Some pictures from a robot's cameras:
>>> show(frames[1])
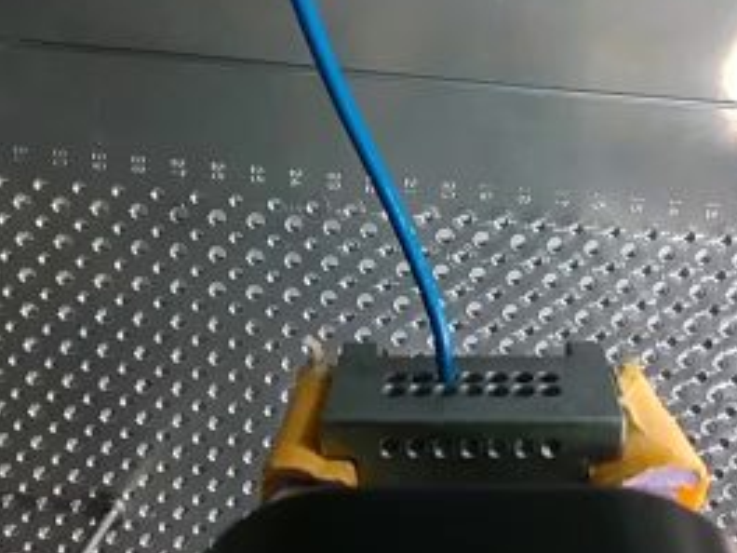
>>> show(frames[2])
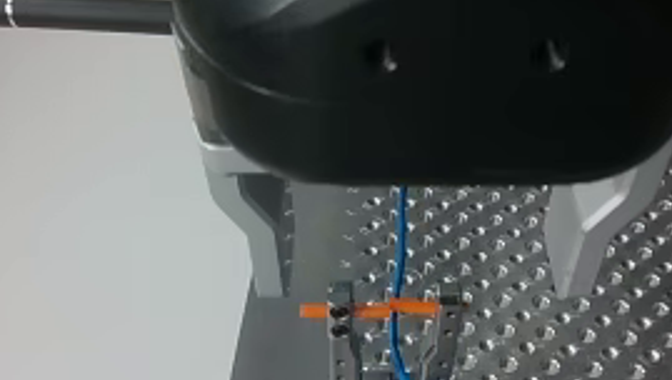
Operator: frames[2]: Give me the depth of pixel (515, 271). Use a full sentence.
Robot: Seen from the camera, pixel (515, 271) lies at a depth of 40.2 cm.
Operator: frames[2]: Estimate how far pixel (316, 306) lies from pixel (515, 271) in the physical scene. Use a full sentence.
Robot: Pixel (515, 271) and pixel (316, 306) sit about 24.4 cm from each other.
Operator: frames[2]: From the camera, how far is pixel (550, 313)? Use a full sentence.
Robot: From the lens, pixel (550, 313) is about 38.0 cm away.
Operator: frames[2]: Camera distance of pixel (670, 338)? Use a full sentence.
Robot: Measured from the camera, pixel (670, 338) is 37.1 cm away.
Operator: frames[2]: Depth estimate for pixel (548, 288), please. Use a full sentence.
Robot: From the lens, pixel (548, 288) is about 39.3 cm away.
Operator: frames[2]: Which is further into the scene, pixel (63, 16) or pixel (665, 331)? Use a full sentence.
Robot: Checking pixel (63, 16) against pixel (665, 331), the farther from the camera turns out to be pixel (63, 16).
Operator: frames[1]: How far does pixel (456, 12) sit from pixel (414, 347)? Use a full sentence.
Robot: Taking depth into account, pixel (414, 347) and pixel (456, 12) are 17.9 cm apart.
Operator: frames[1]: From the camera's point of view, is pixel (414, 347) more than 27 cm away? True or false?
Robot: True.
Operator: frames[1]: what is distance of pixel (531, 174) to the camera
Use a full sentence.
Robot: The distance between the lens and pixel (531, 174) is 43.0 cm.
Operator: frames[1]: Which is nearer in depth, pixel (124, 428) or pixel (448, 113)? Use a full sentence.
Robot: In the comparison between pixel (124, 428) and pixel (448, 113), the closer to the camera is pixel (448, 113).
